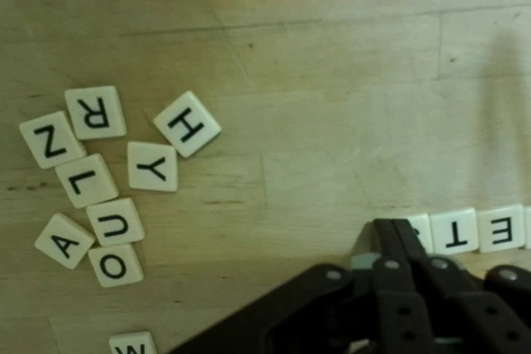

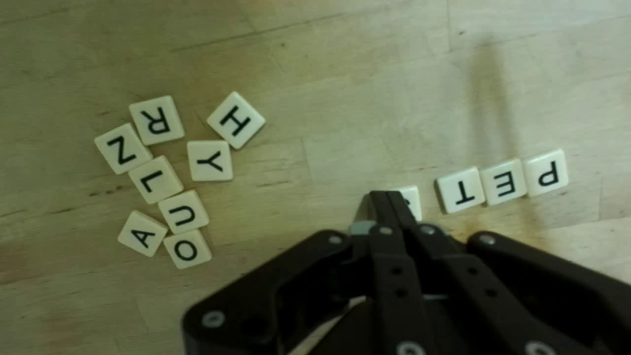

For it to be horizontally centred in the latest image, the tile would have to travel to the right.
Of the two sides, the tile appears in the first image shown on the left.
